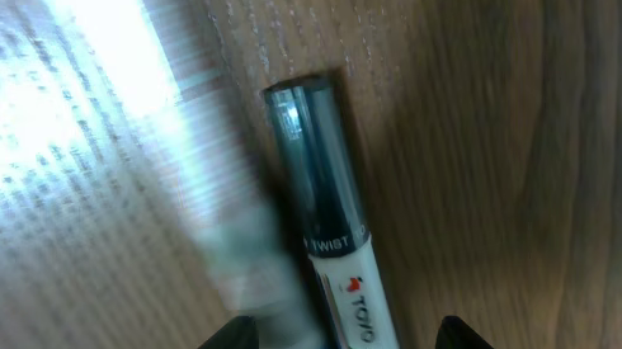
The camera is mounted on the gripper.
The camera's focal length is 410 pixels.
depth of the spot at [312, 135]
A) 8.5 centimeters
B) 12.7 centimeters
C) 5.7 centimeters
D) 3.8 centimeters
A
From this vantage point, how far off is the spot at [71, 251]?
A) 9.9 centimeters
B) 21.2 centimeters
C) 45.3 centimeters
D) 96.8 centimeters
A
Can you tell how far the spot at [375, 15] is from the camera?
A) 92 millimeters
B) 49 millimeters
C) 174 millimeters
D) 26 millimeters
A
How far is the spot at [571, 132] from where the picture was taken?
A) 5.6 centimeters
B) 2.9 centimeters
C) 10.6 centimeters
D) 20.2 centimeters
C
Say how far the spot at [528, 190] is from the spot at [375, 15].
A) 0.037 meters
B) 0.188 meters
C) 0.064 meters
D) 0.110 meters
C
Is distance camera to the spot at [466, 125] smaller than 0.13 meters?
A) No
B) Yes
B
